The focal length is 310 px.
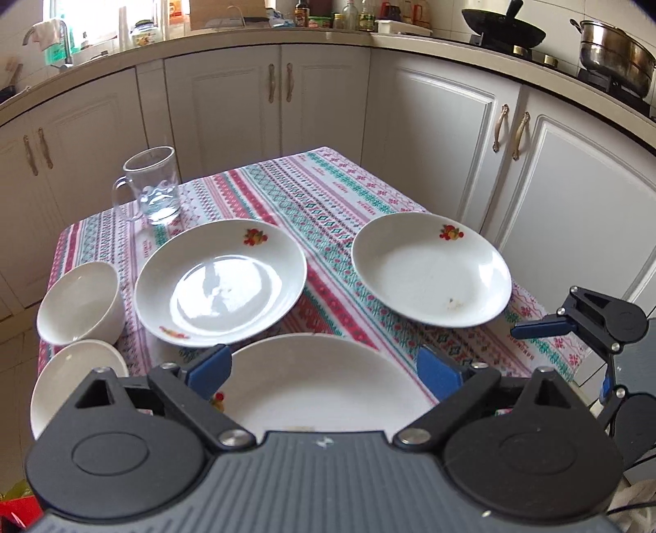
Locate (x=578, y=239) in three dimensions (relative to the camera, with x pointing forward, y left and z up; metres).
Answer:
(0.581, -0.652, 0.095)

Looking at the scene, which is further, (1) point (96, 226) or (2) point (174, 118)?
(2) point (174, 118)

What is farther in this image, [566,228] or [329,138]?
[329,138]

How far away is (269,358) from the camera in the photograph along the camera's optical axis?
0.235 m

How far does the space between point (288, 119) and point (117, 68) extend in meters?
0.626

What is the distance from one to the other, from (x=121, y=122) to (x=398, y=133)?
3.118 feet

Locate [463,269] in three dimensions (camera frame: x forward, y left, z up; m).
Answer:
(0.341, -0.166, 0.008)

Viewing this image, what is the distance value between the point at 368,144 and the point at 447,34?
0.745 m

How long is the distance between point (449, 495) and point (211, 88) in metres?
1.039

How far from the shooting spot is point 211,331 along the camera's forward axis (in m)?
0.275

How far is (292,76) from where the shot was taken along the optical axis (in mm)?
882

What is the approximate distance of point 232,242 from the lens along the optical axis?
355mm

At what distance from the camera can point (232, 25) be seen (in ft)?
3.054

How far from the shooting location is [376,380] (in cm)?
22.7

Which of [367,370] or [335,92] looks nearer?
[367,370]

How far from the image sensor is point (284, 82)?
883 millimetres

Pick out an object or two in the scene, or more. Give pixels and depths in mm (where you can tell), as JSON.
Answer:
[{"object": "glass mug", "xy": [154, 185]}, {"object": "patterned tablecloth", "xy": [328, 197], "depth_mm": 460}]

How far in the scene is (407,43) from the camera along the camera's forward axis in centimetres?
74.0
